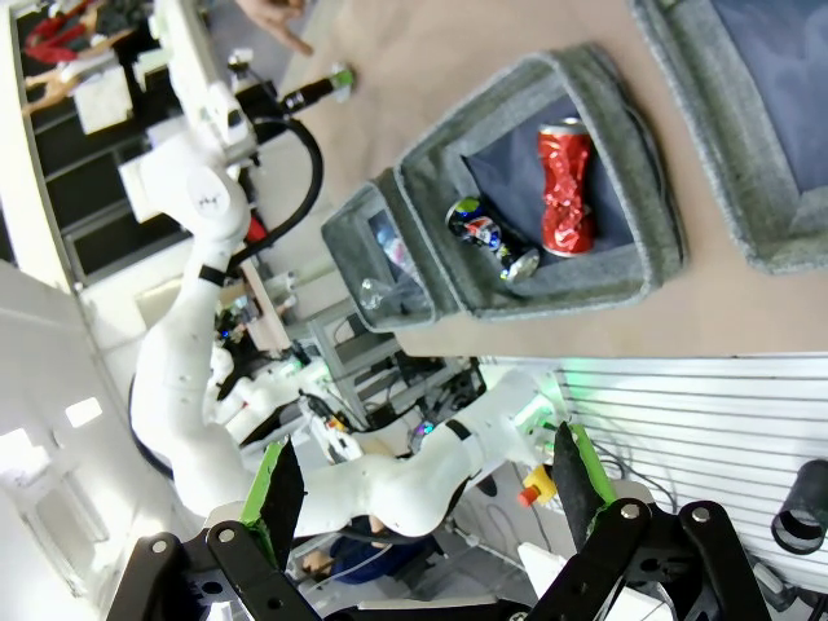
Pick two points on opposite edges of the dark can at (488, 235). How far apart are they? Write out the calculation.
Physical span ≈ 12.0 cm
Endpoints: (454, 204), (531, 274)
Span in pixels = √((531 − 454)² + (274 − 204)²) = 104 px
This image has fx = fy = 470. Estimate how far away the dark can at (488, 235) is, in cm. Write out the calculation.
Depth = focal length × physical span ÷ span in pixels = 470 × 12.0 ÷ 104 = 54.2 cm
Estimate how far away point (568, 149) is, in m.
0.377
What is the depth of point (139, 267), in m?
5.253
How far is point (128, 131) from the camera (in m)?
5.332
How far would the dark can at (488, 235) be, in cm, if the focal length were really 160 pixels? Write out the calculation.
Depth = focal length × physical span ÷ span in pixels = 160 × 12.0 ÷ 104 = 18.5 cm
